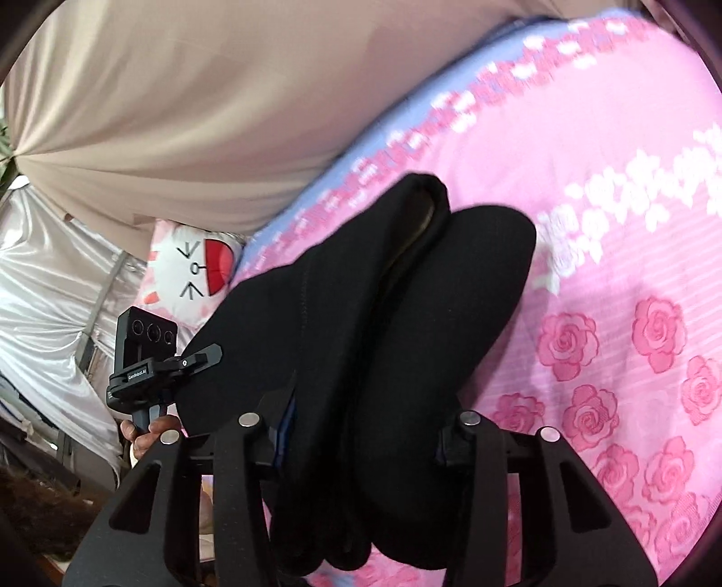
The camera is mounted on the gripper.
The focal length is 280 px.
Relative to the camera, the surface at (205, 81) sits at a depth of 12.0 inches.
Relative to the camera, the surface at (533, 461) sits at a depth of 2.5 inches.
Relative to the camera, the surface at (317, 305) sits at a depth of 5.3 inches.
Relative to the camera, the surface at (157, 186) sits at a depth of 22.5 inches.
